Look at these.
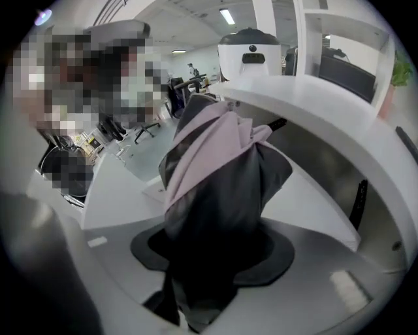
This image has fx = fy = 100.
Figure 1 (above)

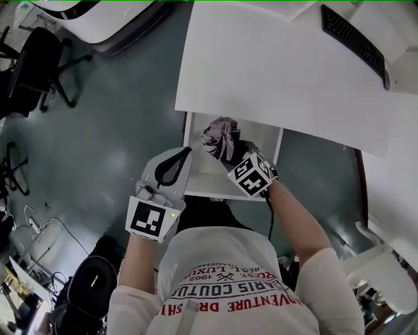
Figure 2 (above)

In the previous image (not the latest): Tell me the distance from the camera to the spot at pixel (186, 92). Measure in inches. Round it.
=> ~32 inches
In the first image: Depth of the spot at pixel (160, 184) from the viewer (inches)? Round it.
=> ~8 inches
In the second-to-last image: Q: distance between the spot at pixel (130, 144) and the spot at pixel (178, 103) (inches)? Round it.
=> ~57 inches
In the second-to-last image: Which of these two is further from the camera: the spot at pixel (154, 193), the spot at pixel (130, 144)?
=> The spot at pixel (130, 144)
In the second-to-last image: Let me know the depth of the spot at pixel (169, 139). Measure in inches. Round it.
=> ~56 inches
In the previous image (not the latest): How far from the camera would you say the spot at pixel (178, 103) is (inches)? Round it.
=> ~40 inches
